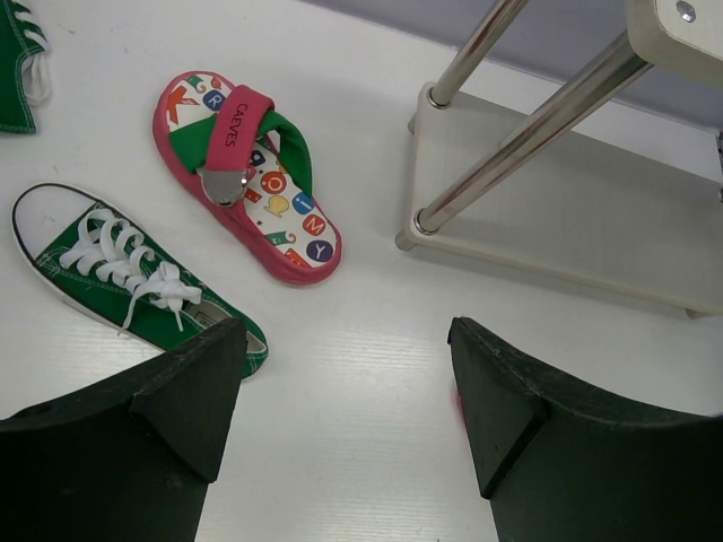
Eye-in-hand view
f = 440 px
Input: Please find the distance between the flip-flop @ <215, 124> and the gripper's fingertips. Use a full sentence.
Output: The flip-flop @ <215, 124> is located 13.2 inches from the end effector's fingertips.
Input: Please find the distance between the green sneaker @ <96, 256> and the gripper's fingertips. Use a full sentence.
Output: The green sneaker @ <96, 256> is located 12.0 inches from the end effector's fingertips.
